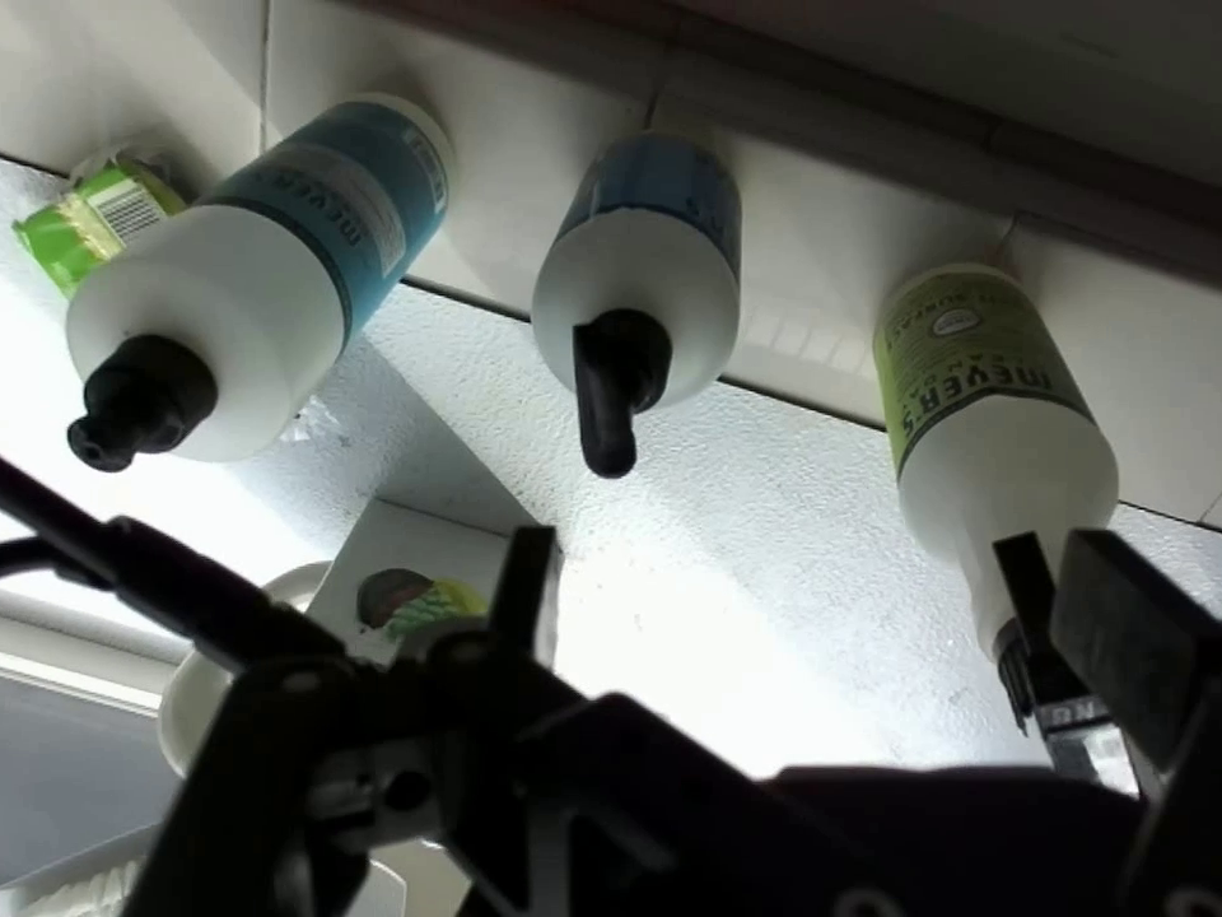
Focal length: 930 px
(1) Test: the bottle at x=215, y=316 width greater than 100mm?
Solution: no
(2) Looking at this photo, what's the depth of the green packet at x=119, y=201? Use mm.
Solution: about 390mm
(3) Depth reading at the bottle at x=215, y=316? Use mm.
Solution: about 241mm
